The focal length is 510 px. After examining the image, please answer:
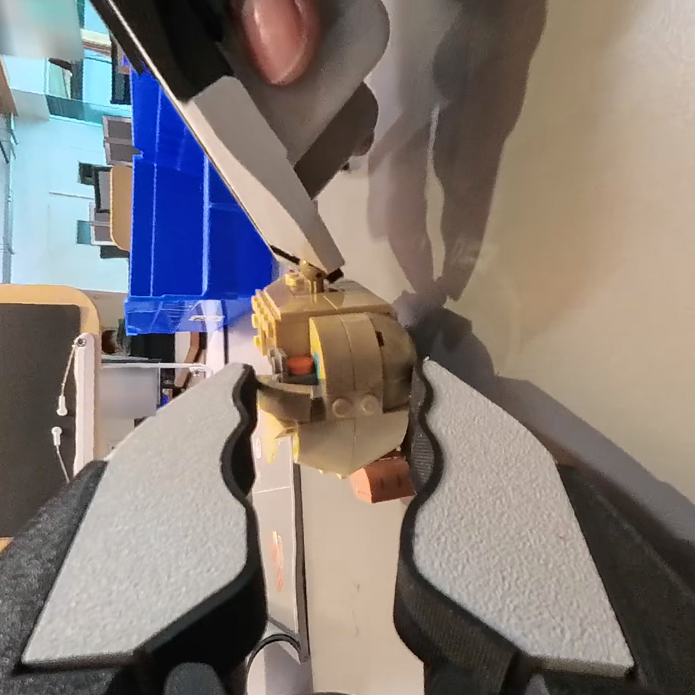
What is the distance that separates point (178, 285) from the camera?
2.050ft

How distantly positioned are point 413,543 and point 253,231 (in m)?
0.339

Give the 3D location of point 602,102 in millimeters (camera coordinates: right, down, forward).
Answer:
(55, -52, 120)

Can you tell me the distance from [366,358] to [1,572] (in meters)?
0.094

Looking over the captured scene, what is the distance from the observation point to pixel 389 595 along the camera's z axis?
191mm

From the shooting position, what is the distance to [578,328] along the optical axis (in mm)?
119

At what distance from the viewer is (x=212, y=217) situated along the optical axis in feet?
1.198

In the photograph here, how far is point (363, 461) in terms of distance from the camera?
0.491 ft

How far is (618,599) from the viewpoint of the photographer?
66 mm

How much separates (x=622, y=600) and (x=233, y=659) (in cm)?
5.5

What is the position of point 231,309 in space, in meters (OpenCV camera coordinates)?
(-0.097, -0.029, 0.424)

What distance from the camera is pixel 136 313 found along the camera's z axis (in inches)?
15.74

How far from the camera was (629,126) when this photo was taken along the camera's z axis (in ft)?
0.370

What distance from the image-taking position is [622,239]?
0.111 metres

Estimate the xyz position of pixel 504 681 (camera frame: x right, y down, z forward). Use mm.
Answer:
(20, 42, 59)
